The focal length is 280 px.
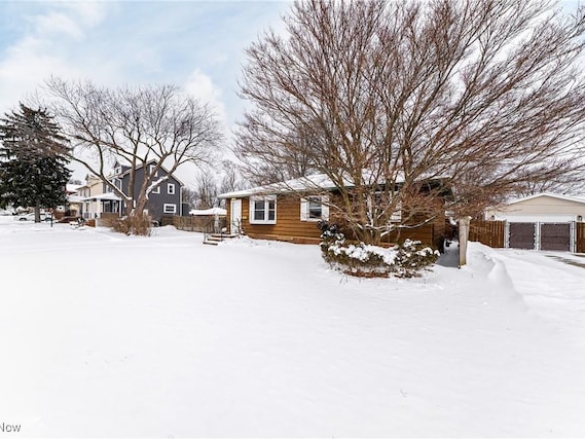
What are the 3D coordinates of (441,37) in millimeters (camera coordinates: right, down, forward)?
(3015, -3676, 5659)

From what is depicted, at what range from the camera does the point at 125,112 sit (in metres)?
20.0

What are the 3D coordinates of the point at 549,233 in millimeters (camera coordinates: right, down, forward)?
(12502, 698, 13623)

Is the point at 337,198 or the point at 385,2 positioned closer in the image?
the point at 385,2

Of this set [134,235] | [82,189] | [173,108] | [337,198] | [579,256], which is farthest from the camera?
[82,189]

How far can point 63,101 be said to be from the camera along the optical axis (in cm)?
1867

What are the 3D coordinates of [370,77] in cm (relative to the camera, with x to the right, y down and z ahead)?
(173, -314, 620)

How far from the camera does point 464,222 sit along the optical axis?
864cm

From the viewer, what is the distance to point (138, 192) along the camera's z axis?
31.2 meters

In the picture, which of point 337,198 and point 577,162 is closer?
point 577,162

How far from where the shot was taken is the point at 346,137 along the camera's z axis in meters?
6.82

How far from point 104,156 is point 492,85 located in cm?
2441

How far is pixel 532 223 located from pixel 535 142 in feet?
37.6

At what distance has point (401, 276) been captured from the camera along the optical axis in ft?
23.5

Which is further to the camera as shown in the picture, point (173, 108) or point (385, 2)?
point (173, 108)

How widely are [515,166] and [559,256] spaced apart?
27.6 ft

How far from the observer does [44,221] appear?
98.0 feet

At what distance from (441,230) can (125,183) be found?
3104 centimetres

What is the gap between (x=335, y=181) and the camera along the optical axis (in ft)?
25.1

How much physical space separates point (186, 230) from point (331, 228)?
1745 centimetres

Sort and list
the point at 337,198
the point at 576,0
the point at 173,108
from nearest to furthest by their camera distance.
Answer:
the point at 576,0 < the point at 337,198 < the point at 173,108

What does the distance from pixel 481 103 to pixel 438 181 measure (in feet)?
6.22

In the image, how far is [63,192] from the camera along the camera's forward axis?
28710mm
